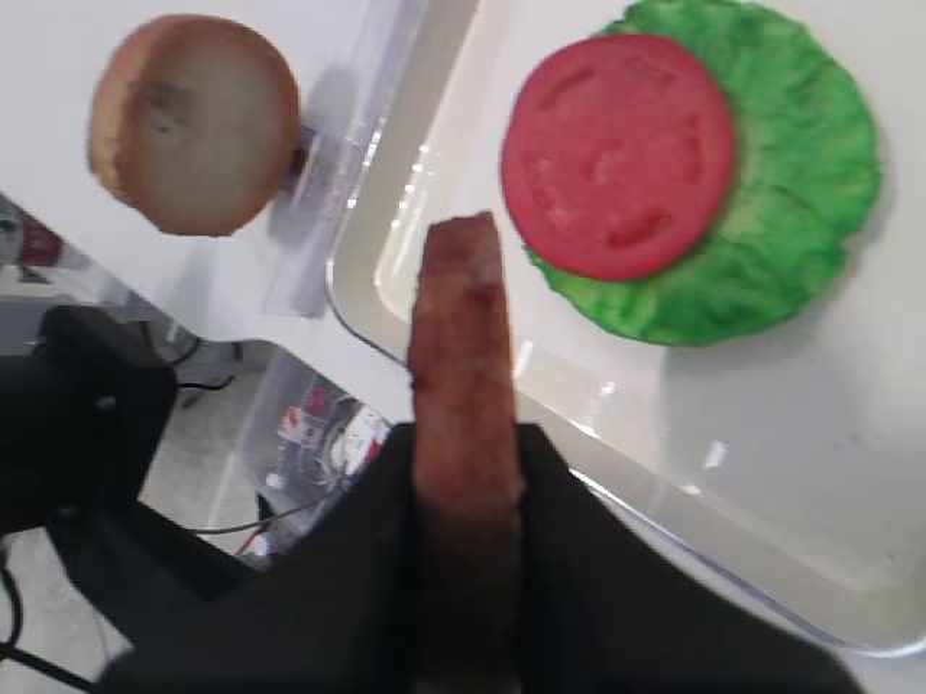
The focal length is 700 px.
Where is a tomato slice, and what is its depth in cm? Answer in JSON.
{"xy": [618, 155], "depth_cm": 24.4}
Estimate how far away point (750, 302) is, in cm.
23.2
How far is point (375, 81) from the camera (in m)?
0.32
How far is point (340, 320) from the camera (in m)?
0.32
